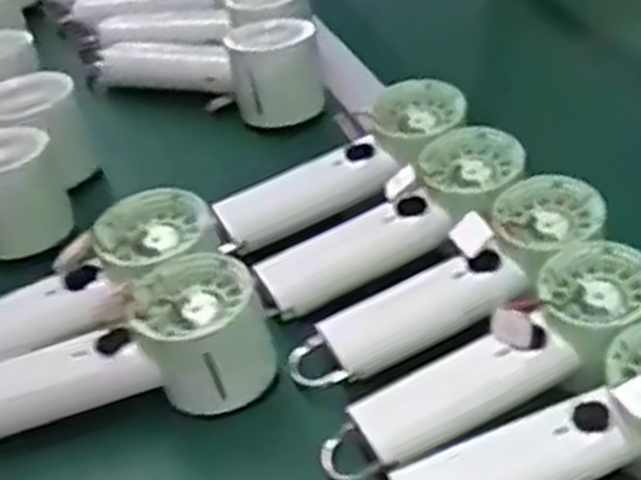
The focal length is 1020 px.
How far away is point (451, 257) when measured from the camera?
58.8cm

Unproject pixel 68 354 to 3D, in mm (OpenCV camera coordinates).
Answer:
(-129, 60, 550)

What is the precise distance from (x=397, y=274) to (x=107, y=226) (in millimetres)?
168

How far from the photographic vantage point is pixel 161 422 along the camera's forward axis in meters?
0.553

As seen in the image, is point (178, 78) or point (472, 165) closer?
point (472, 165)

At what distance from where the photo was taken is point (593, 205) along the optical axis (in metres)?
0.581

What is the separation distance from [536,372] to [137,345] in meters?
0.208

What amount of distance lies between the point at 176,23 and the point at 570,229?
0.408m

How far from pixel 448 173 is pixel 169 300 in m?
0.192

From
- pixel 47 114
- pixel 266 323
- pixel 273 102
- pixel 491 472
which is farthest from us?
pixel 273 102

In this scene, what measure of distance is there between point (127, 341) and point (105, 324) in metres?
0.025

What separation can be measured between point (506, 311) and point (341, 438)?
10.8cm

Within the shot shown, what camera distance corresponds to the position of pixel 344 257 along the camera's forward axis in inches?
24.34

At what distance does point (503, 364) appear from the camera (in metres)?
0.523

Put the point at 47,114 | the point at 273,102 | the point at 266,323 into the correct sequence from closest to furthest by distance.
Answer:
the point at 266,323
the point at 47,114
the point at 273,102

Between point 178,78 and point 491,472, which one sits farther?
point 178,78

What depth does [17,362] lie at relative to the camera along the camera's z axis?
0.550 m

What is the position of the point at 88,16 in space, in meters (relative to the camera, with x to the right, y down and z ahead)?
(-0.196, -0.192, 0.917)

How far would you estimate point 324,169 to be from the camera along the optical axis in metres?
0.670

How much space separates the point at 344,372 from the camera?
55.7cm

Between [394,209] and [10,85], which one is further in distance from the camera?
[10,85]

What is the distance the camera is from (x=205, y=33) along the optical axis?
0.820 m

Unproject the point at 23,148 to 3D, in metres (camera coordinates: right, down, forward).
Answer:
(-0.184, -0.057, 0.670)
